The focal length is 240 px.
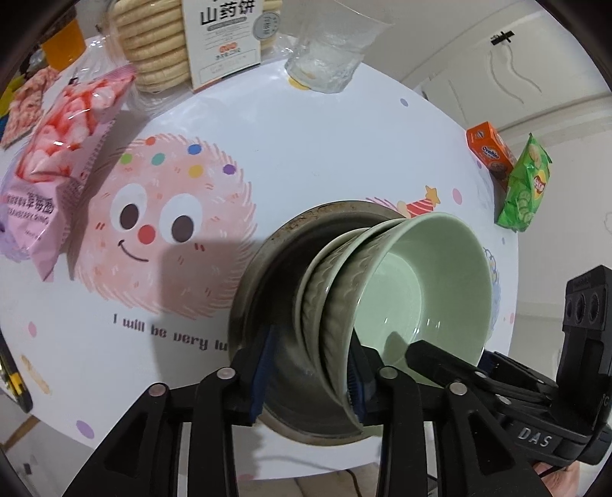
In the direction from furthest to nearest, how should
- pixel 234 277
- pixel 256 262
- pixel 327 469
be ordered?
1. pixel 327 469
2. pixel 234 277
3. pixel 256 262

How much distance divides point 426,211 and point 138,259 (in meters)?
0.303

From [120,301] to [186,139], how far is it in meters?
0.149

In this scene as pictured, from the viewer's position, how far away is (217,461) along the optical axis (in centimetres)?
4.0

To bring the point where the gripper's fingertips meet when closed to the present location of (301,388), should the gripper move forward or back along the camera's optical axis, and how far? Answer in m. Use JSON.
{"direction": "forward", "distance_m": 0.049}

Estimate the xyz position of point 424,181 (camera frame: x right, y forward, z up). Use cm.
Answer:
(14.6, 25.5, 11.0)

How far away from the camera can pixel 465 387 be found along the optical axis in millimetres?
60

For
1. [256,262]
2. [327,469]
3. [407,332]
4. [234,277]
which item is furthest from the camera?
[327,469]

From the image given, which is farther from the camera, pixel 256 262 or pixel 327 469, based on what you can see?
pixel 327 469

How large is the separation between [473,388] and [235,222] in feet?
0.644

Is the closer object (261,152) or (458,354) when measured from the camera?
(458,354)

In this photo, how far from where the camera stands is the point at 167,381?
15.6cm

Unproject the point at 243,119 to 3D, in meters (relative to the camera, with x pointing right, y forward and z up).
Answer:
(-0.060, 0.183, 0.140)

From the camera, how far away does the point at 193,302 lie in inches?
6.61

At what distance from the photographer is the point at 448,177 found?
10.84 inches

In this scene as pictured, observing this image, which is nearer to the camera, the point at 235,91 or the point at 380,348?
the point at 380,348

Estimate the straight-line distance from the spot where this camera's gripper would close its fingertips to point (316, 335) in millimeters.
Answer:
29

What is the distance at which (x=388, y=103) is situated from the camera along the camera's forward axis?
9.67 inches

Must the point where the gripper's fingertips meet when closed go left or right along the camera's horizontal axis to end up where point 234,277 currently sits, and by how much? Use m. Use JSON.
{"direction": "left", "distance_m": 0.057}

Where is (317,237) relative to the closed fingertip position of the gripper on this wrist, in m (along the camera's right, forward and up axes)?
(0.007, 0.024, 0.055)

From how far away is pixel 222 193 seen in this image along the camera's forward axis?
0.177m

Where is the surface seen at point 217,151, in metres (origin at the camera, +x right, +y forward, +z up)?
(-0.078, 0.176, 0.102)

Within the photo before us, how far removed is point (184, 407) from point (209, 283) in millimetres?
122

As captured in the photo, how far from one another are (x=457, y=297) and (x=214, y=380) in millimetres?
151

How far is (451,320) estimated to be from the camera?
142mm

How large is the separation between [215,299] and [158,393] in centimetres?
11.7

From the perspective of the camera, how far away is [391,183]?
0.774 feet
